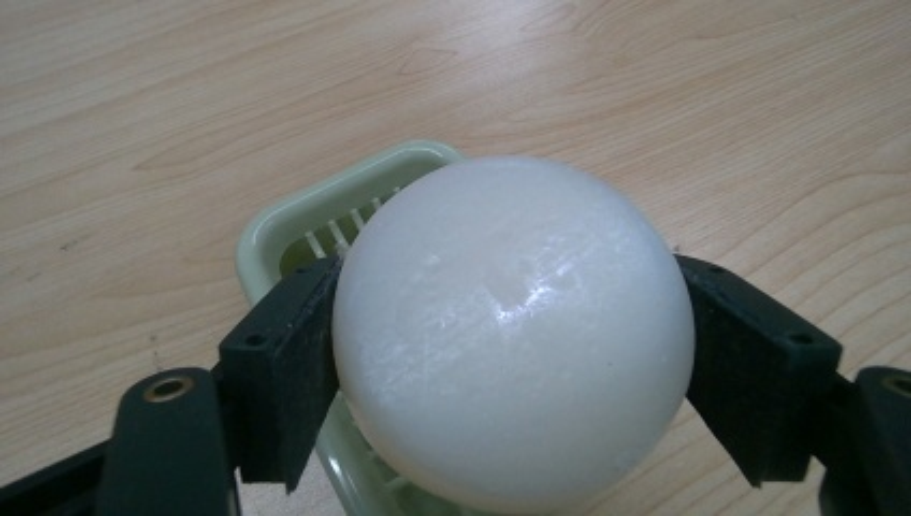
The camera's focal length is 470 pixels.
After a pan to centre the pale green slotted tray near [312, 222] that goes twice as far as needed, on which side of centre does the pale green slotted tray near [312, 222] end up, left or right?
right
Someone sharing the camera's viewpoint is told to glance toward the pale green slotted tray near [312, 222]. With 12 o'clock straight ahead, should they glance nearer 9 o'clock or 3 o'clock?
9 o'clock
